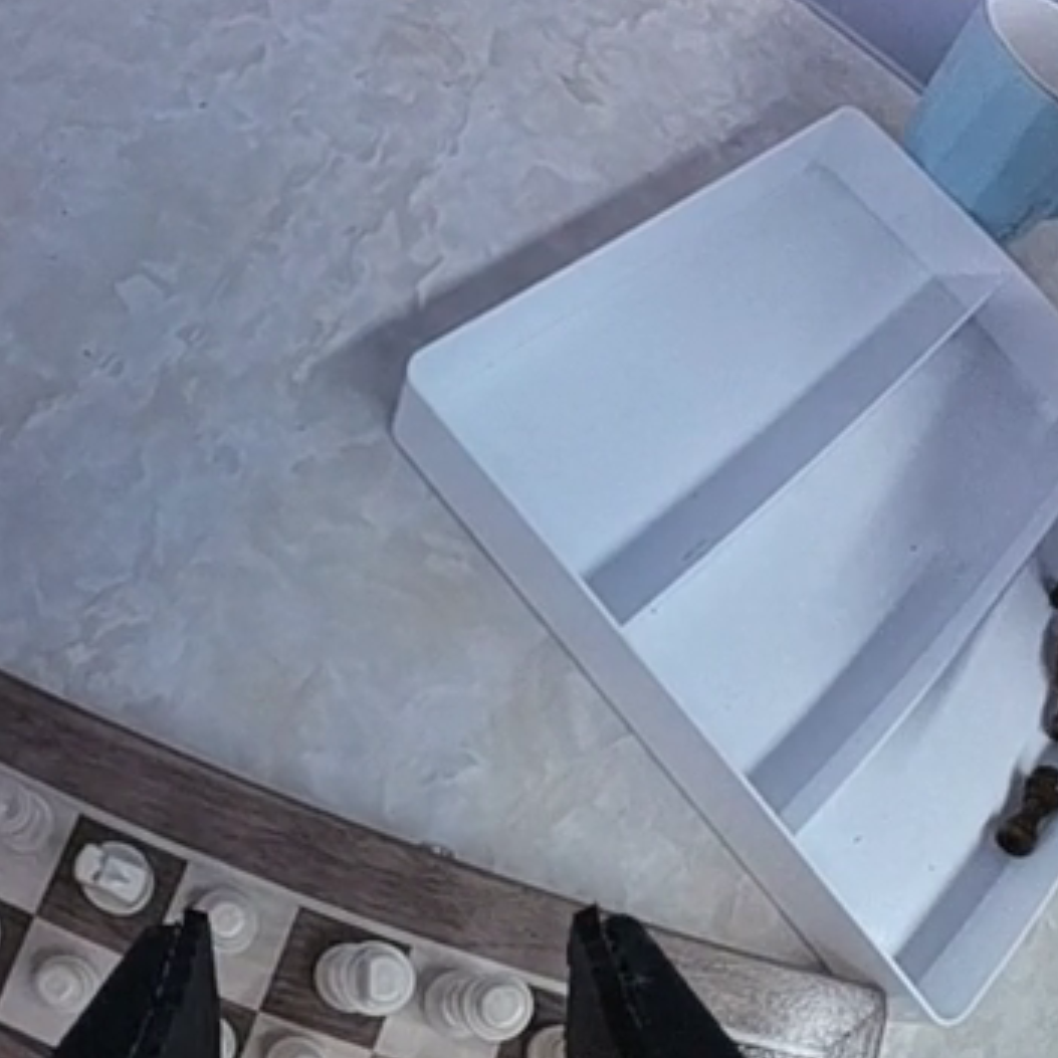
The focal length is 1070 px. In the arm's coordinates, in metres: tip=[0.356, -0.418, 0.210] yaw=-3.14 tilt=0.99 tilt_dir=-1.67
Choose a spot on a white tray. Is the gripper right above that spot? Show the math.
White tray: pixel (767, 450)
Going straight down, the gripper lands at: (282, 988)
Gap right in the image: about 0.172 m
Gap up in the image: about 0.177 m
Image right, in the arm's axes = (cos(yaw), sin(yaw)) = (cos(-3.14), sin(-3.14)) = (-1.000, -0.002)
Image up, in the arm's axes = (-sin(yaw), cos(yaw)) = (0.002, -1.000)
Move = gap right * image right + gap up * image up = 0.172 * (-1.000, -0.002) + 0.177 * (0.002, -1.000) = (-0.172, -0.177) m
New position = tip + move = (0.356, -0.418) + (-0.172, -0.177) = (0.184, -0.595) m
Distance to move = sqrt((-0.172)^2 + (-0.177)^2) = 0.247 m
Lined up (within 0.02 m)? 0.247 >= 0.02, so no
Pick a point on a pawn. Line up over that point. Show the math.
Pawn: pixel (357, 978)
Going straight down, the gripper lands at: (282, 988)
Gap right in the image: about 0.018 m
Gap up in the image: about 0.003 m
Image right, in the arm's axes = (cos(yaw), sin(yaw)) = (cos(-3.14), sin(-3.14)) = (-1.000, -0.002)
Image up, in the arm's axes = (-sin(yaw), cos(yaw)) = (0.002, -1.000)
Move = gap right * image right + gap up * image up = 0.018 * (-1.000, -0.002) + 0.003 * (0.002, -1.000) = (-0.018, -0.003) m
New position = tip + move = (0.356, -0.418) + (-0.018, -0.003) = (0.338, -0.421) m
Distance to move = sqrt((-0.018)^2 + (-0.003)^2) = 0.018 m
Lined up before moving (within 0.02 m)? 0.018 < 0.02, so yes
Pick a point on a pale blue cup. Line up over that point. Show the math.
Pale blue cup: pixel (1032, 103)
Going straight down, the gripper lands at: (282, 988)
Gap right in the image: about 0.276 m
Gap up in the image: about 0.283 m
Image right, in the arm's axes = (cos(yaw), sin(yaw)) = (cos(-3.14), sin(-3.14)) = (-1.000, -0.002)
Image up, in the arm's axes = (-sin(yaw), cos(yaw)) = (0.002, -1.000)
Move = gap right * image right + gap up * image up = 0.276 * (-1.000, -0.002) + 0.283 * (0.002, -1.000) = (-0.275, -0.284) m
New position = tip + move = (0.356, -0.418) + (-0.275, -0.284) = (0.081, -0.702) m
Distance to move = sqrt((-0.275)^2 + (-0.284)^2) = 0.395 m
Lined up before moving (within 0.02 m)? 0.395 >= 0.02, so no
